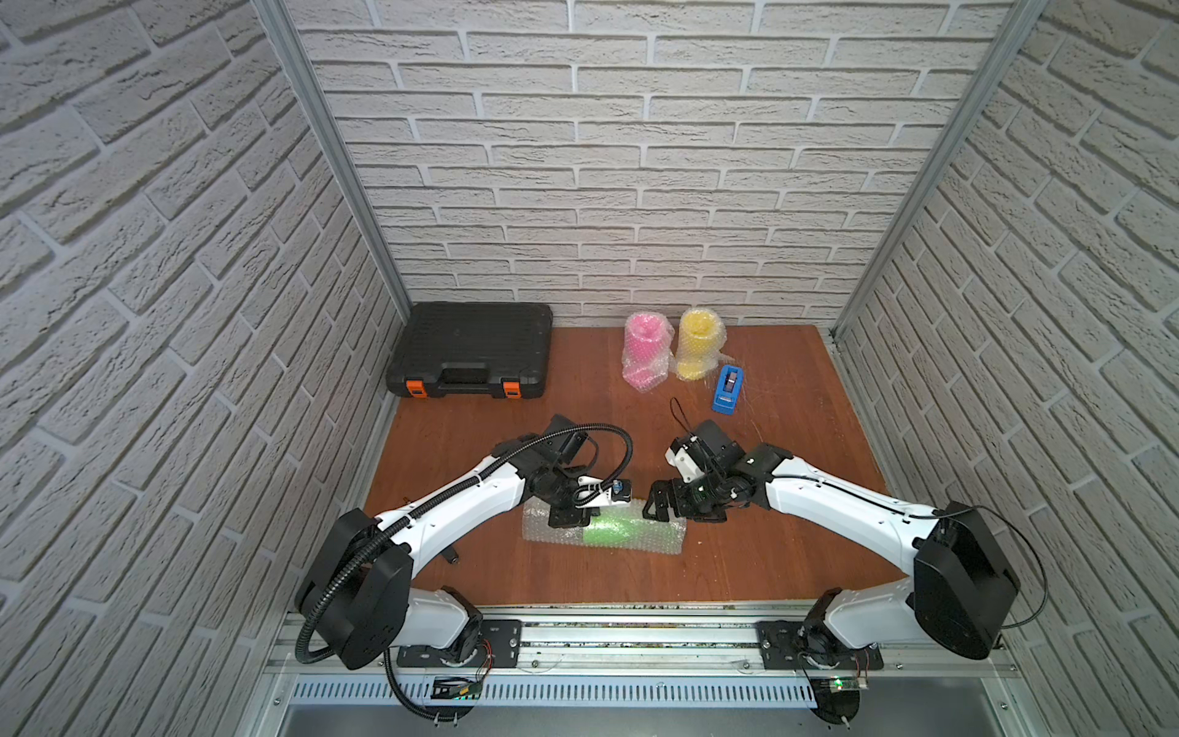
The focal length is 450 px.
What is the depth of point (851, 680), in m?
0.725
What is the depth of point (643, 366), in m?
1.085
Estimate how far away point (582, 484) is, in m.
0.743
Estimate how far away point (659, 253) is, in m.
1.088
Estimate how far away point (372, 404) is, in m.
1.059
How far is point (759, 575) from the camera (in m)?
0.837
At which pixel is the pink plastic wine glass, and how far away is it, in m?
(646, 338), 0.979 m
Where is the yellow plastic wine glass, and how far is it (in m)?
(699, 330), 1.056 m
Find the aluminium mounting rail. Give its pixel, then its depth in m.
(644, 659), 0.748 m
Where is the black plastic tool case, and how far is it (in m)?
(454, 346), 1.105 m
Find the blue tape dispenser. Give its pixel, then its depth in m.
(727, 394), 1.052 m
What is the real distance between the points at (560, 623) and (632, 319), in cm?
62.6
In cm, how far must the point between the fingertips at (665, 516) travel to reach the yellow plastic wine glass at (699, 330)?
44.9
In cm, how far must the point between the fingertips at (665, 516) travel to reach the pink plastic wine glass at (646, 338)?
37.6
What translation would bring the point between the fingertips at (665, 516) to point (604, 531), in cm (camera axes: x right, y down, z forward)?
-11.3, 2.5, -0.9
